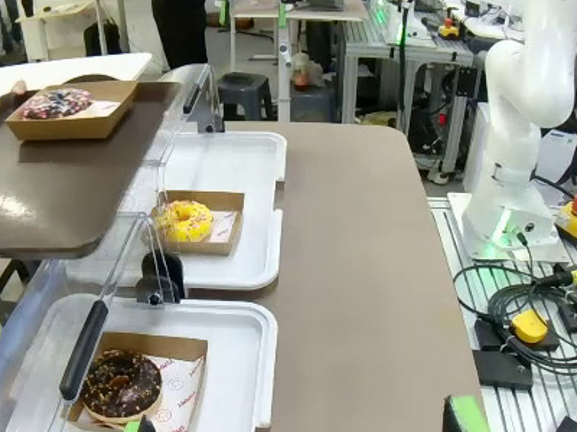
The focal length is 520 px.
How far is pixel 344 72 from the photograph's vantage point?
2402 mm

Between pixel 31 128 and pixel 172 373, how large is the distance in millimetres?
335

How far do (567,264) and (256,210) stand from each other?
617 millimetres

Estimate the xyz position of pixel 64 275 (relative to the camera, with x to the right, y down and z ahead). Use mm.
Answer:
(-312, 80, 680)

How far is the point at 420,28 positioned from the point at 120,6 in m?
2.14

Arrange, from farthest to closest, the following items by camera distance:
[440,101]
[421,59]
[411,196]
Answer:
[440,101]
[421,59]
[411,196]

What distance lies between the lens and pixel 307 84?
2955 millimetres

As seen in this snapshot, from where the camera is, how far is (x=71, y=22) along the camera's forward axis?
353.4 centimetres

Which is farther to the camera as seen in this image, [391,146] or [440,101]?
[440,101]

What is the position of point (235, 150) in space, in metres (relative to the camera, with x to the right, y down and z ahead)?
(-0.103, -0.131, 1.027)

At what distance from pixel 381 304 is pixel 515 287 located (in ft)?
1.25

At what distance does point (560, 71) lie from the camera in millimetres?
788

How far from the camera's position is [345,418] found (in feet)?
1.80

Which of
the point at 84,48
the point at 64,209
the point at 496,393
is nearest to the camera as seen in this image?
the point at 64,209

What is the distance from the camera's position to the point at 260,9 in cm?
220.0

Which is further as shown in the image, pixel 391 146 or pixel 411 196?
pixel 391 146

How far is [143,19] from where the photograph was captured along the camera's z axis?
354.0 centimetres

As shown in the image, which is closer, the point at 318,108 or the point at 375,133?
the point at 375,133

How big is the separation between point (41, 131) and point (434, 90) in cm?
248.7

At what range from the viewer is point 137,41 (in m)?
3.63

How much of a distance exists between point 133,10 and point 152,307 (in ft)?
11.18

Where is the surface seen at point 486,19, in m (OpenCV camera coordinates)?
(0.978, -0.981, 2.337)

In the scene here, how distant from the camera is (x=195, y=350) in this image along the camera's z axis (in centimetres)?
59.4
